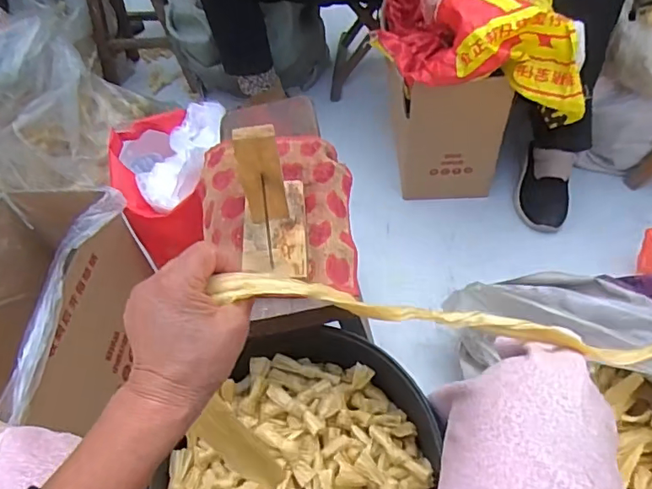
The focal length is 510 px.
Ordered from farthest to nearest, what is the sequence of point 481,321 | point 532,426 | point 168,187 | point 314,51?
point 314,51 > point 168,187 > point 481,321 > point 532,426

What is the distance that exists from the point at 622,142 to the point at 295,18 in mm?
846

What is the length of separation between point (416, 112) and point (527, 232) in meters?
0.365

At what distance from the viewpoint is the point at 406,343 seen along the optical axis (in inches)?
39.16

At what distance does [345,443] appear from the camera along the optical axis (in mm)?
583

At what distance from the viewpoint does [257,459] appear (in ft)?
1.556

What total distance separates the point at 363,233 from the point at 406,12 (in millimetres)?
498

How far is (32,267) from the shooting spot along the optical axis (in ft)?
2.926

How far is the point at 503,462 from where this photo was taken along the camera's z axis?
0.403 m

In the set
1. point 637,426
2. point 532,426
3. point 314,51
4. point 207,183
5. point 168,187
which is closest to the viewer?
point 532,426

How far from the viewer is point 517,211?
1172mm

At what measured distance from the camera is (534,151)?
119.8 centimetres

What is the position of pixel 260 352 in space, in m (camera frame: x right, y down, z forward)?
(-0.084, 0.138, 0.650)

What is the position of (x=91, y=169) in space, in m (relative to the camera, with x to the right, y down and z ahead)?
(-0.613, -0.195, 1.305)

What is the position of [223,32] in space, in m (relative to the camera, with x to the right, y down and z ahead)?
(-0.250, -0.513, 1.227)

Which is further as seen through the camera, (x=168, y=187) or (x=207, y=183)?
(x=168, y=187)

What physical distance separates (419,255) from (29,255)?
2.541ft

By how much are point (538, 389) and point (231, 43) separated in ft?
3.603

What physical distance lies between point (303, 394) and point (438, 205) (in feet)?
2.374

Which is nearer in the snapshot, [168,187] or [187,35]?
[168,187]

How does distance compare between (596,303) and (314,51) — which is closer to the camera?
(596,303)

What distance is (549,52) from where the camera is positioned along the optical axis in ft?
2.817

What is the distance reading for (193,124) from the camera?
0.991 m
